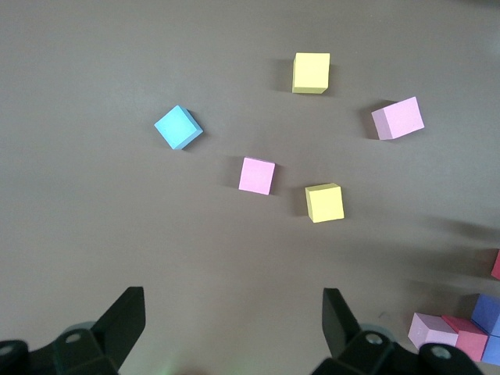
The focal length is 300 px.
Input: Please say if the yellow block at pixel (x=325, y=207) is on the left or right of the tool.
Output: Right.
Input: Distance from the jaw tips to the yellow block at pixel (x=325, y=207) along the approach axis? [centimetres]
Output: 42.1 cm.
